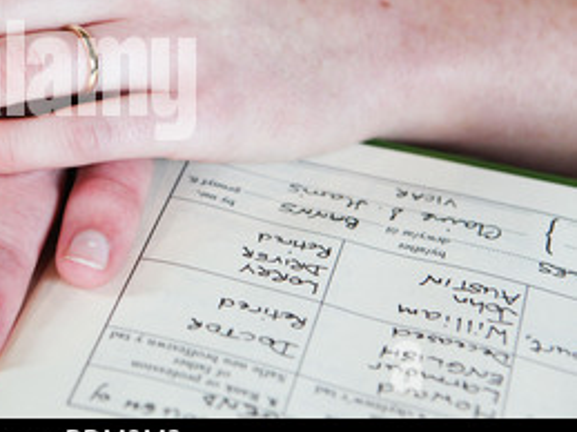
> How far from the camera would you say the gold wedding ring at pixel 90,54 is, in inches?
Approximately 16.8 in.
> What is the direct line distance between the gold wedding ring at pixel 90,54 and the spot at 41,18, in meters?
Just about 0.017 m.
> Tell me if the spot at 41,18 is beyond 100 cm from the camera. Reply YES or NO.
NO
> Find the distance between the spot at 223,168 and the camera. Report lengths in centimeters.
About 44.6 cm.
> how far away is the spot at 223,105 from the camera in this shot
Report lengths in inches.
17.1 in from the camera.
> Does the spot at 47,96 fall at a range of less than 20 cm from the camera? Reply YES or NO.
NO
